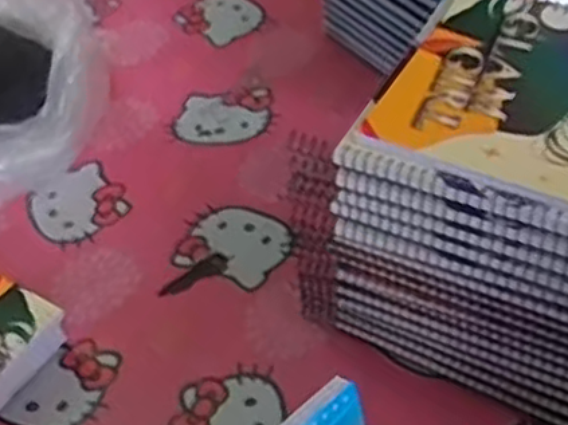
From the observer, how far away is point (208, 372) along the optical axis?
58.4cm

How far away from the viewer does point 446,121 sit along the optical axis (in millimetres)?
461

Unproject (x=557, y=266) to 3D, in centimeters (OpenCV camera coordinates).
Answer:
(13.6, 2.7, 42.8)

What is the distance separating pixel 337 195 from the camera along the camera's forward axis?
1.565 ft

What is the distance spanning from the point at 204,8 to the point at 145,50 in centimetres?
7.8

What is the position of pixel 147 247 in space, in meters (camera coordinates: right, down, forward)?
(-0.104, 0.027, 0.664)

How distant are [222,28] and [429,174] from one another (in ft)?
1.485

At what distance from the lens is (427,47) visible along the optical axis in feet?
1.671

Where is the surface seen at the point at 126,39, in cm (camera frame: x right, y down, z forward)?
(-15.1, -16.7, 84.4)

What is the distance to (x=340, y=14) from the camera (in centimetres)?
77.2

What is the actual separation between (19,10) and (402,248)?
1.295ft

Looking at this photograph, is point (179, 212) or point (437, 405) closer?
point (437, 405)

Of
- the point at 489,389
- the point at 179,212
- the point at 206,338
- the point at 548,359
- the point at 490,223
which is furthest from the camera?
the point at 179,212

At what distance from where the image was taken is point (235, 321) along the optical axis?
60.9cm

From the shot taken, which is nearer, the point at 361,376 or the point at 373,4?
the point at 361,376

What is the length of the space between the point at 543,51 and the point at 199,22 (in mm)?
442

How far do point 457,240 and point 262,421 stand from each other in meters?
0.186

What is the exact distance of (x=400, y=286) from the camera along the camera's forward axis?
0.511 metres

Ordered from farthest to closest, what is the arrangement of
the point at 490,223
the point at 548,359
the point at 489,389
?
the point at 489,389, the point at 548,359, the point at 490,223

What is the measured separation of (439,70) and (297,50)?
1.073 ft

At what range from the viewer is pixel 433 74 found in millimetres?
487

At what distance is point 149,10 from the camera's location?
88.0 cm
